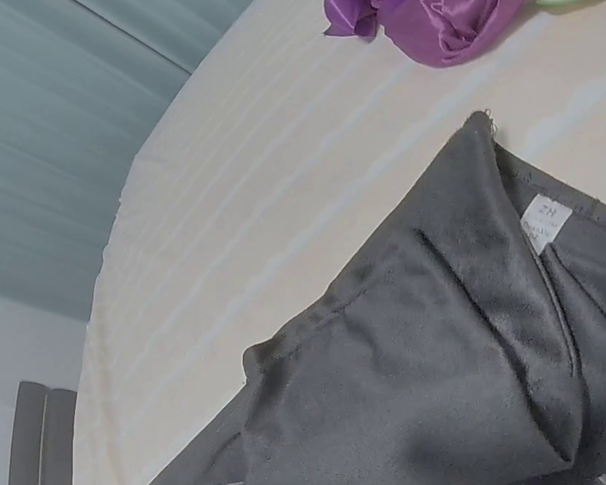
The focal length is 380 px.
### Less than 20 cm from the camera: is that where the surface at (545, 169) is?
yep

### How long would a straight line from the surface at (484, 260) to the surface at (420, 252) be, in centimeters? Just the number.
3.6

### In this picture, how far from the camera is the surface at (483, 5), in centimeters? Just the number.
20.7

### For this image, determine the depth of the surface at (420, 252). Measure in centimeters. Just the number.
18.7

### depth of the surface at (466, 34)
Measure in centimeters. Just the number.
22.4

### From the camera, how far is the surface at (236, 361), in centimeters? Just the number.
29.6

